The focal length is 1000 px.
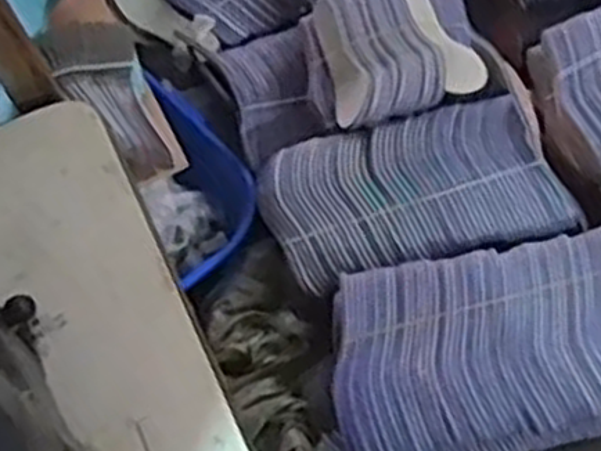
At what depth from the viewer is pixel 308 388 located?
1386 mm

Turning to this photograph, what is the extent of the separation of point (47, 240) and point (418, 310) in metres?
0.549

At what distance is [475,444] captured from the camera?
1.240 m

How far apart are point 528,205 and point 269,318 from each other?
15.81 inches

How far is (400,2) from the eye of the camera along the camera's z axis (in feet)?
4.874

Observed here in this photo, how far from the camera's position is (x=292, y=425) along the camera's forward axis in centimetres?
136.3

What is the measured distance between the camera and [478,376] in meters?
1.238

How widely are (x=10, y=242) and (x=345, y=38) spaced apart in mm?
758

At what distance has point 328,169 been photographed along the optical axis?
1.418 metres

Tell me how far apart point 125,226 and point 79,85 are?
38.5cm

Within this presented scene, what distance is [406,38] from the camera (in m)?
1.462

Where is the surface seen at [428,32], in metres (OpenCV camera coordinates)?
(0.192, -0.291, 1.476)

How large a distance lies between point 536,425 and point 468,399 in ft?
0.301

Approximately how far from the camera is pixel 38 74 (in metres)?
0.910

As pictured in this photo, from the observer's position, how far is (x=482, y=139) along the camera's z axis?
1396mm

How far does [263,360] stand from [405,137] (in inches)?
14.62

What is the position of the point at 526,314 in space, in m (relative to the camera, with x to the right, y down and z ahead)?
(0.290, 0.115, 1.257)

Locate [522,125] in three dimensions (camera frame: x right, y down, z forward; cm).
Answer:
(30.7, -13.9, 134.8)
